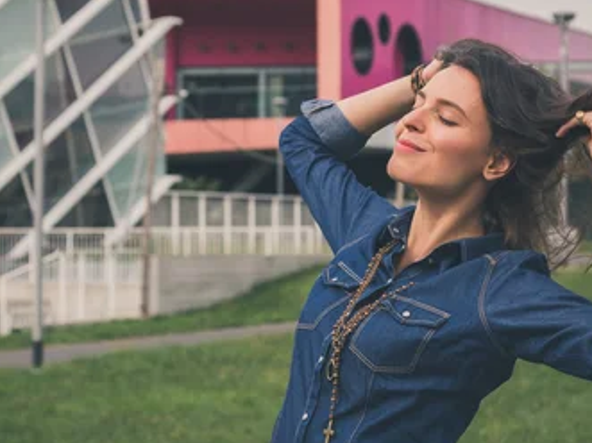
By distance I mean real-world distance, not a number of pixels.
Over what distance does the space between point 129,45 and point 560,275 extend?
503 inches

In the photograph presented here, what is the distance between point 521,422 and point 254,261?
24.0 meters

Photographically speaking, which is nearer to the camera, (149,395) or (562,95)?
(562,95)

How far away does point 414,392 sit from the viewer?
10.6 feet

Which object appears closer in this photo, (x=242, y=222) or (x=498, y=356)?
(x=498, y=356)

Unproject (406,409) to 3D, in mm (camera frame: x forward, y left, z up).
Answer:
(3250, -230, -391)

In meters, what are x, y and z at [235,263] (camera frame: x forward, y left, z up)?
(35.19, 1.37, -0.94)

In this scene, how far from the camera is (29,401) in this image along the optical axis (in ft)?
49.1

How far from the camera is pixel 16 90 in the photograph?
1396 inches

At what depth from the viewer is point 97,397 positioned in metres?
15.2

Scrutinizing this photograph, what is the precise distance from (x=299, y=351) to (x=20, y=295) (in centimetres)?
2794

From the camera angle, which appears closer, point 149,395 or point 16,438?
point 16,438

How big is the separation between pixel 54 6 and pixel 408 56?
21357mm

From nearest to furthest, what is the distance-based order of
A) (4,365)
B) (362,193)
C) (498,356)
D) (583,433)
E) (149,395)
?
(498,356) → (362,193) → (583,433) → (149,395) → (4,365)

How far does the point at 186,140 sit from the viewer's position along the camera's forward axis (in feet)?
174

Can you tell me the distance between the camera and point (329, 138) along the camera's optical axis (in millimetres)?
3957

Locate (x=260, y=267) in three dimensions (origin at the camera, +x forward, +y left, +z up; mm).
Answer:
(36597, 836, -1065)

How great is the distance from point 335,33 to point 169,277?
2167cm

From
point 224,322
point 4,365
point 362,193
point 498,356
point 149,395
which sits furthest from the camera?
point 224,322

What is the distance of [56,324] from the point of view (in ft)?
94.6

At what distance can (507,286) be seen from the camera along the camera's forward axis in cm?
319

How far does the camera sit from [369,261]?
346 centimetres

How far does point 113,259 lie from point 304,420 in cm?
2828
